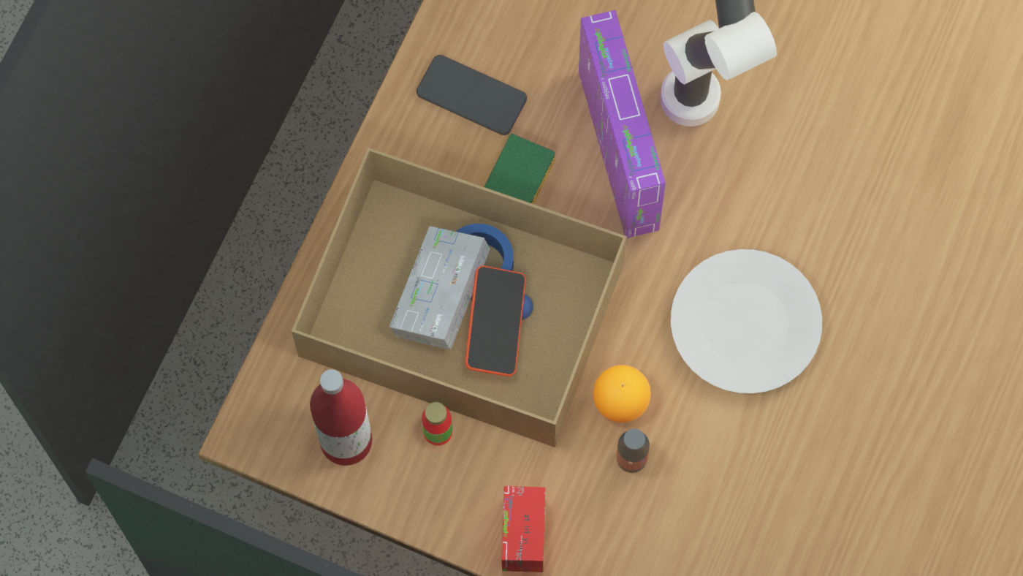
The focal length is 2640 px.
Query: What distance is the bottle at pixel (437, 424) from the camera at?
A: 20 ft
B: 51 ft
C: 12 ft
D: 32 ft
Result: C: 12 ft
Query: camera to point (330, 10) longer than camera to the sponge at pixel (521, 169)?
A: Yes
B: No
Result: A: Yes
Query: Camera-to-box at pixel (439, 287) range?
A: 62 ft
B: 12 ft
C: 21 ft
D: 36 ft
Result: B: 12 ft
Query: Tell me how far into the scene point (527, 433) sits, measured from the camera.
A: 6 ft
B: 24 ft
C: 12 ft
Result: C: 12 ft
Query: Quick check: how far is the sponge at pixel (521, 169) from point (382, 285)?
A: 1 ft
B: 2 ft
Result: A: 1 ft
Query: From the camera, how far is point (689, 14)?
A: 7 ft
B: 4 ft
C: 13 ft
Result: C: 13 ft
